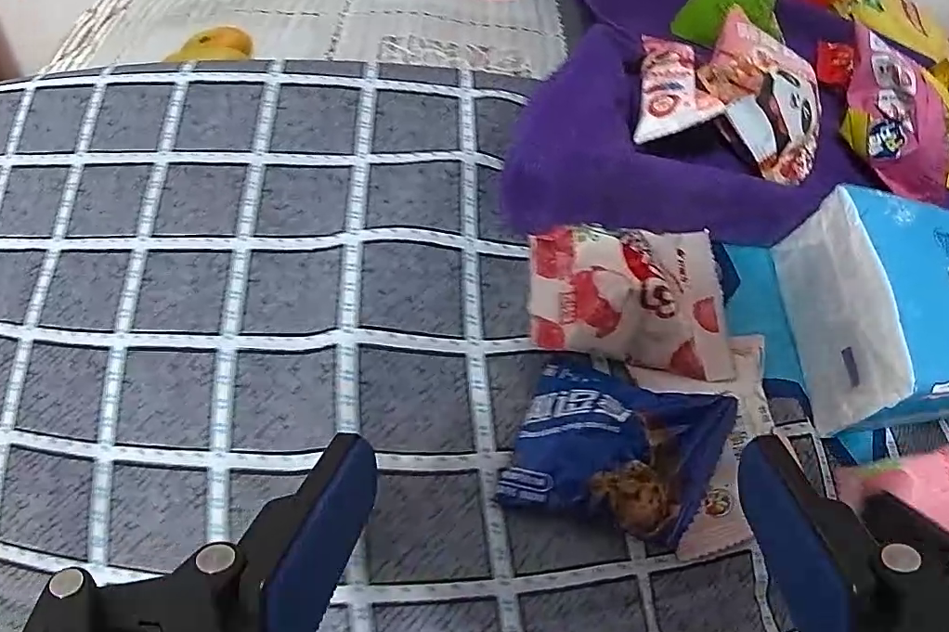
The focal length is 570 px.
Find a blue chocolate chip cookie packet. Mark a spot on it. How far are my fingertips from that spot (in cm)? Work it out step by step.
Where the fingertips would meet: at (556, 440), depth: about 13.1 cm
Blue chocolate chip cookie packet: at (601, 444), depth: about 16.1 cm
Ahead = object depth - fingertip depth = 16.1 - 13.1 = 3.0 cm
Right of the fingertips: about 1.3 cm
Down from the fingertips: about 0.9 cm
Total distance = sqrt(ahead^2 + right^2 + down^2) = sqrt(3.0^2 + 1.3^2 + 0.9^2) = 3.4 cm
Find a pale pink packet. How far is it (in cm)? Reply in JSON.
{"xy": [631, 294], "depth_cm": 18.2}
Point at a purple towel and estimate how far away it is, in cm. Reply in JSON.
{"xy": [575, 168], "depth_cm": 19.7}
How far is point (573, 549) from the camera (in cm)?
15.9
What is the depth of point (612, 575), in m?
0.157
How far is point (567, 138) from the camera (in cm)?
19.8
